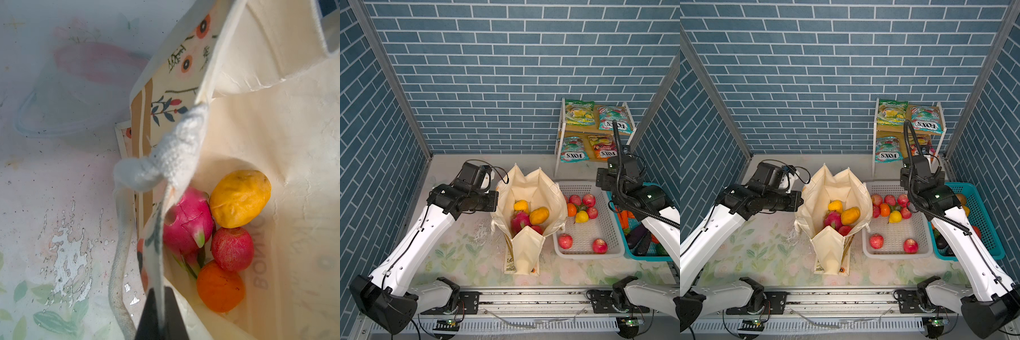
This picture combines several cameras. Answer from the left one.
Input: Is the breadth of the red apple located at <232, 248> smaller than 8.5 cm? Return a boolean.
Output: true
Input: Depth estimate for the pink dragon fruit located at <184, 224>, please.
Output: 23.5 cm
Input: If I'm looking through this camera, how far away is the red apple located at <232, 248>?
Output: 23.6 cm
